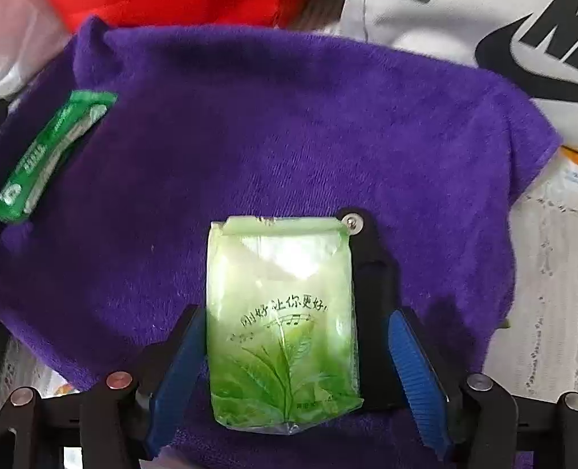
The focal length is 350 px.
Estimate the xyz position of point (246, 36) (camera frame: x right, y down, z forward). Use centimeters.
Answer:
(-2.6, -12.0, 18.8)

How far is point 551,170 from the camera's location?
0.527ft

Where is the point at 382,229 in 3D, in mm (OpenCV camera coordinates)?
(43, -2, 158)

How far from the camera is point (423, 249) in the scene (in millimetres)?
149

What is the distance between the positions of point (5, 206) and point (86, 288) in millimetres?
101

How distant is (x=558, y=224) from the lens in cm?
14.8

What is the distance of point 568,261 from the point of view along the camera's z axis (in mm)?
140

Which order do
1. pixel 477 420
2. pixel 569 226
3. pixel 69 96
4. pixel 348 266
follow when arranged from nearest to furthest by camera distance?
pixel 477 420 < pixel 348 266 < pixel 569 226 < pixel 69 96

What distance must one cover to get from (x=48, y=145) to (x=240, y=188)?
0.162 metres

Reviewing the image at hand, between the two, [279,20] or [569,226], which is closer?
[569,226]

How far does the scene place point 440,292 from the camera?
0.441 ft

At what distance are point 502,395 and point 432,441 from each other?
21mm

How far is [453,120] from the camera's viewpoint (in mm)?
159

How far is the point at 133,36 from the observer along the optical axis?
0.212 m

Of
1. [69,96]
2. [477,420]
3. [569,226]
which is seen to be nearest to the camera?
[477,420]

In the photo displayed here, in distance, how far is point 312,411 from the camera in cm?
10.5

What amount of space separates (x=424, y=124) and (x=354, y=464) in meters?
0.163

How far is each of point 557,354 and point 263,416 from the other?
0.136 m

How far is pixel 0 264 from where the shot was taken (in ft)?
0.594

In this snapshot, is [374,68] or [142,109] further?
[142,109]

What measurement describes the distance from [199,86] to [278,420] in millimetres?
203

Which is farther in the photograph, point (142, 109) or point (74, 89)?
point (74, 89)

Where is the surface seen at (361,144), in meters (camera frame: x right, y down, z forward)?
(0.038, -0.047, 0.178)
